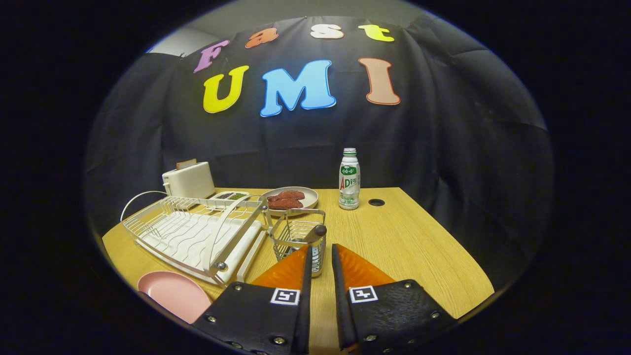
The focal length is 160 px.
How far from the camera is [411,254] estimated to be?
25.1 centimetres

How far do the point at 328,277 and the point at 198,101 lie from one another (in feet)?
3.590

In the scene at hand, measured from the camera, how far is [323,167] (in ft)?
2.230

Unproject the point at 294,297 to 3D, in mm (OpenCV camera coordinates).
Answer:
(-14, 67, 62)

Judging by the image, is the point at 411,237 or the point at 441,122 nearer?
the point at 411,237

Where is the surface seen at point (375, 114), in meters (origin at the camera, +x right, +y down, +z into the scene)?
(0.230, -0.333, 0.594)

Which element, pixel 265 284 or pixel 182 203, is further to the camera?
pixel 182 203

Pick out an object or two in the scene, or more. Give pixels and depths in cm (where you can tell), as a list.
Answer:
- wire basket [298,239]
- bottle [349,180]: 45.0 cm
- white toaster [190,180]: 46.1 cm
- pink plate [172,294]
- white wire rack [192,231]
- beige dish [311,198]

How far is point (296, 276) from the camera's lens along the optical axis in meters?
0.091

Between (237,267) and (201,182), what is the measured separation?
1.592 feet

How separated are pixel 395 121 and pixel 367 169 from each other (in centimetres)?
28.1

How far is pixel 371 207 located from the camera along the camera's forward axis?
0.499 metres

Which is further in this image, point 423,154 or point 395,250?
point 423,154

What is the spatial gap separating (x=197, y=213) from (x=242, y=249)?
334mm

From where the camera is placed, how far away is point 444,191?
0.633m

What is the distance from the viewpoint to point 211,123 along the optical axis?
25.52 inches

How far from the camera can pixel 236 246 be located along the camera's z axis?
11.29 inches

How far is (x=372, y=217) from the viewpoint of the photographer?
1.422ft
